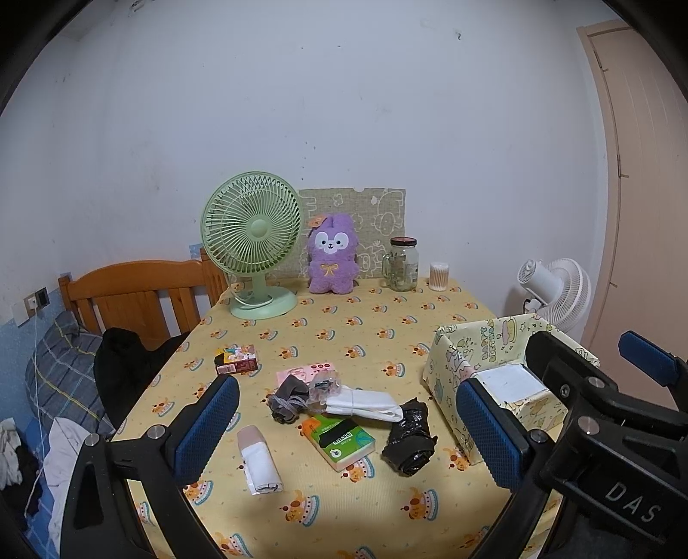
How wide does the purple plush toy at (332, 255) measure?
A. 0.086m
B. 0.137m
B
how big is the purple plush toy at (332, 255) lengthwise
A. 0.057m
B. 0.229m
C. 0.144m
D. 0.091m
B
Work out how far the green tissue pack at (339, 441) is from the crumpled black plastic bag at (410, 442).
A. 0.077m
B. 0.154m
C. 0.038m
A
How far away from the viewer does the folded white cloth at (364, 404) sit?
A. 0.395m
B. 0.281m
B
